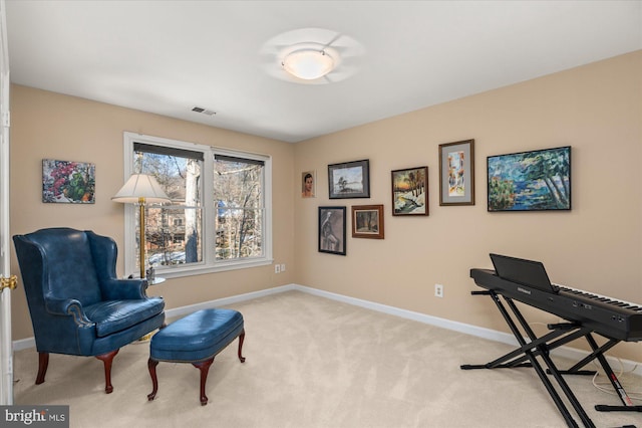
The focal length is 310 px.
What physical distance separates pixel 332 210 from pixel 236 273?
1.66 meters

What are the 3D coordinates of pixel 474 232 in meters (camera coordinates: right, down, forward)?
(1.58, 0.19, 3.12)

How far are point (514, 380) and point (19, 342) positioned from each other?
4212 mm

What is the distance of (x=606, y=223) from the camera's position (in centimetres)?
242

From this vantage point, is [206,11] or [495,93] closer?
[206,11]

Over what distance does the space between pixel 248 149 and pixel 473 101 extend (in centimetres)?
301

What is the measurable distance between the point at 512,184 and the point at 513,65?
3.34ft

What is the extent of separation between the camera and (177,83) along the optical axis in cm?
283

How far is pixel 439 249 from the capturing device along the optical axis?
3.38 m

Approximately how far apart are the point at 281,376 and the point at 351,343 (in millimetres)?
845

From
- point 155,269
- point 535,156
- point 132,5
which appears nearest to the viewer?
point 132,5

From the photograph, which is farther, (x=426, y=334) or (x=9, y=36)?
(x=426, y=334)

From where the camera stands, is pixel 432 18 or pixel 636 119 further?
pixel 636 119

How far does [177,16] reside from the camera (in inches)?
75.3

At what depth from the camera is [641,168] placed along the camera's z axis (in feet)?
7.47

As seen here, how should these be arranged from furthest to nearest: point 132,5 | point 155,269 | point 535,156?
point 155,269
point 535,156
point 132,5

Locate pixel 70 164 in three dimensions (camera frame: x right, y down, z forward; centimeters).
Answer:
(-249, -49, 304)

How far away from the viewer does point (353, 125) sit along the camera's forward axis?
4.18m

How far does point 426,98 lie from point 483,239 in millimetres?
1572

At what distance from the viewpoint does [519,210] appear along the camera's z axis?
2.81 meters

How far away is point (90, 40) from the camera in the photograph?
2158 mm

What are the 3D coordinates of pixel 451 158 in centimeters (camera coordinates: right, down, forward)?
(140, -59, 326)

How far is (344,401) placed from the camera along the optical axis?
200 centimetres
